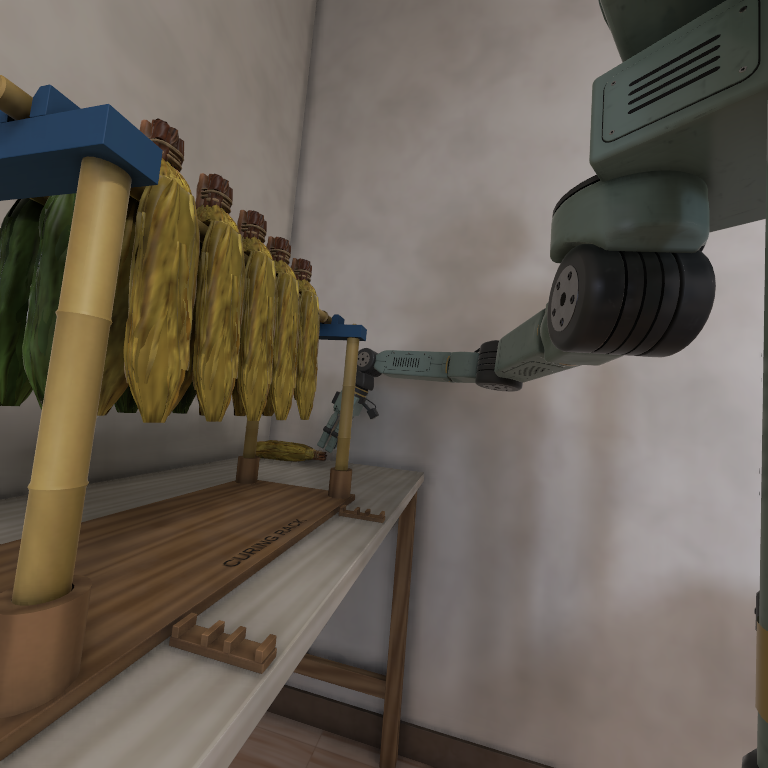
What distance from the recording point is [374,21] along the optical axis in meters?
1.139

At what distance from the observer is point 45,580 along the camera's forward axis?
169mm

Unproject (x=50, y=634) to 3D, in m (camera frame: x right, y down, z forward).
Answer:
(-0.161, 0.121, 0.164)

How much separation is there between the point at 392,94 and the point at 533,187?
0.562 meters

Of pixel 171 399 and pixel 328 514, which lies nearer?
pixel 171 399

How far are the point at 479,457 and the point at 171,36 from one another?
1142mm

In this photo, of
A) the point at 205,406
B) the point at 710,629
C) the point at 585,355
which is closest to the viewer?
the point at 205,406

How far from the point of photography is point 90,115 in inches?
6.92

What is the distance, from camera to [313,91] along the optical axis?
117.1cm

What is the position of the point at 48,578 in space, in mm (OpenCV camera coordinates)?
(-167, 97, 169)

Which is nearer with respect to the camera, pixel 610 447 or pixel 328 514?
pixel 328 514

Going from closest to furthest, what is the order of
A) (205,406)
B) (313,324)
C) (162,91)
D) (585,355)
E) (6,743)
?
(6,743)
(205,406)
(585,355)
(313,324)
(162,91)

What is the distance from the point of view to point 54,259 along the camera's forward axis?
0.263m

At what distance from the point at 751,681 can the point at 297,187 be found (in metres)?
1.766

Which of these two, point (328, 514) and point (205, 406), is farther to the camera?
point (328, 514)

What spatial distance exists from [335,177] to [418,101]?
1.131 feet

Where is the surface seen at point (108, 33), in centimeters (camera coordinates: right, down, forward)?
(-45.1, -57.4, 55.7)

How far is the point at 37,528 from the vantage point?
168mm

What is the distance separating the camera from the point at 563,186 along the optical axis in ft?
3.102

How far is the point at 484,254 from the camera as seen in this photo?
98.0 cm

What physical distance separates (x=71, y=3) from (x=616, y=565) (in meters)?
1.480

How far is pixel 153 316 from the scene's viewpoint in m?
0.241

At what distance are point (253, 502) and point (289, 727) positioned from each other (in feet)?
2.961
